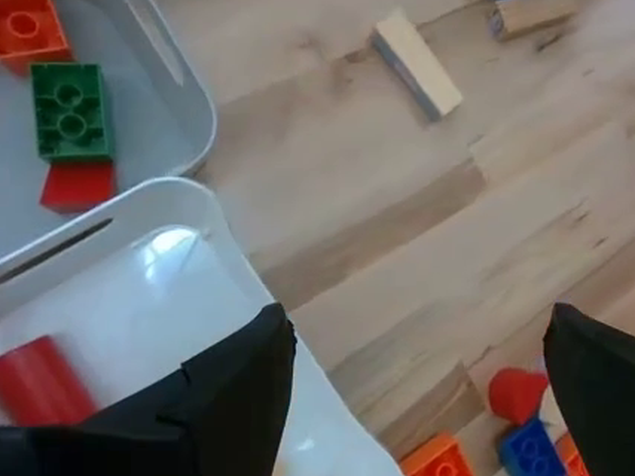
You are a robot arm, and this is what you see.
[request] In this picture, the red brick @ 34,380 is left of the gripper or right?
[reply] left
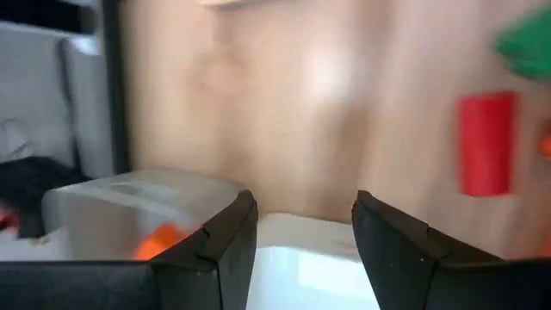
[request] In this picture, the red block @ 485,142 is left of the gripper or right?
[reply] right
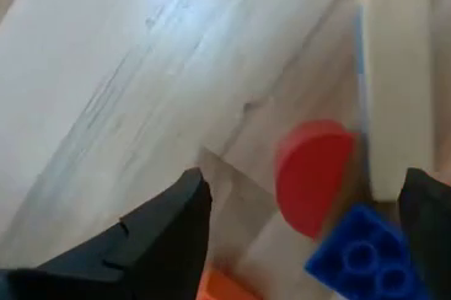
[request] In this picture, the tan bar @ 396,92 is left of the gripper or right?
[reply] right
